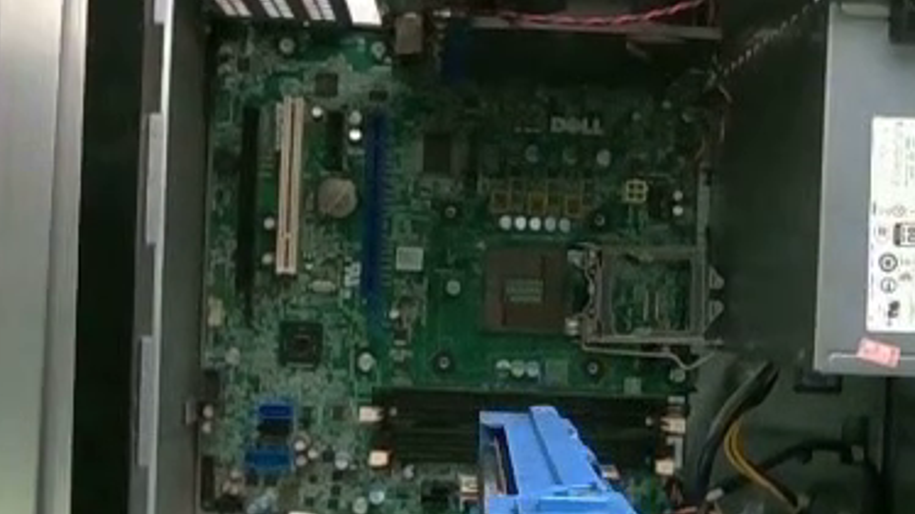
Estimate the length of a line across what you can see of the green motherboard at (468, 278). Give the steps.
Actual size ≈ 24.9 cm
Edge pixels: (206, 269), (712, 287)
Size in the image = √((712 - 206)² + (287 - 269)²) = 506 px
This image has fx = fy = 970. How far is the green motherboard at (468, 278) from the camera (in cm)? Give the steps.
Distance = focal length · actual size / size in the image = 970 · 24.9 / 506 = 47.7 cm
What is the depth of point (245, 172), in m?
0.475
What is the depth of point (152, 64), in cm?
32.8
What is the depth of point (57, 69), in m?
0.492
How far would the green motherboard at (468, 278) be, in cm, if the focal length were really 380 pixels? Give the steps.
Distance = focal length · actual size / size in the image = 380 · 24.9 / 506 = 18.7 cm
